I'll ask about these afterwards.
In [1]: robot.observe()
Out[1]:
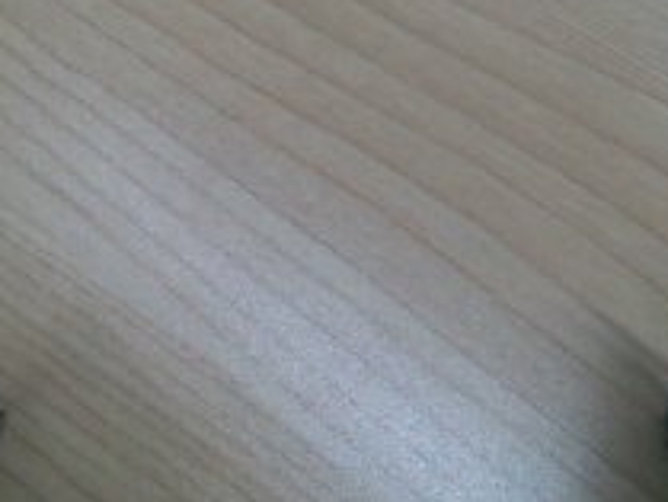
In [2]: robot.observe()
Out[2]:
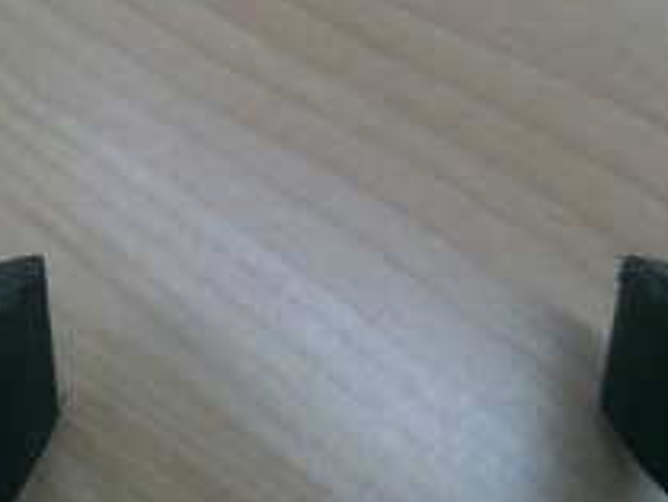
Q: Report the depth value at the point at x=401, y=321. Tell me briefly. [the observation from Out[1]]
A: 10.4 cm, roughly.
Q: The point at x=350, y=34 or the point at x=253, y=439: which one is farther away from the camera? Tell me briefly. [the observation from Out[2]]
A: The point at x=350, y=34, I'd say.
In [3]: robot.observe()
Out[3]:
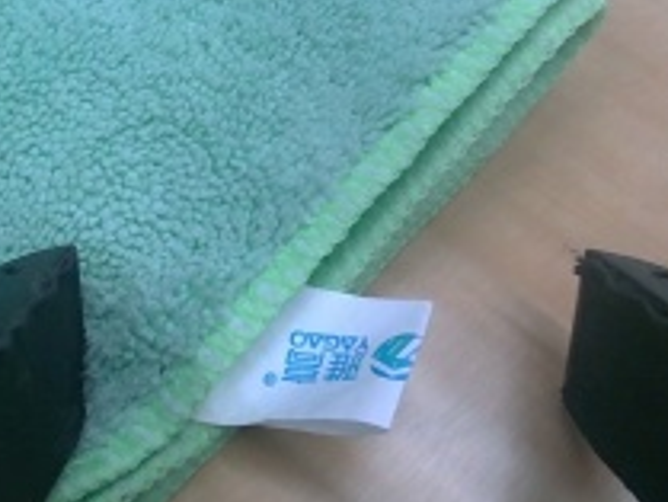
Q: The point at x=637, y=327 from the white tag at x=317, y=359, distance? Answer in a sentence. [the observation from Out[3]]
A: I get 3.6 cm.
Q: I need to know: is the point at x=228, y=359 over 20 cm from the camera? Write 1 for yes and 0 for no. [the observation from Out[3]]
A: 0
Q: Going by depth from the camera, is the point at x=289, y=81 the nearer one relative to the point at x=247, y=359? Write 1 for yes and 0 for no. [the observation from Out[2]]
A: 0
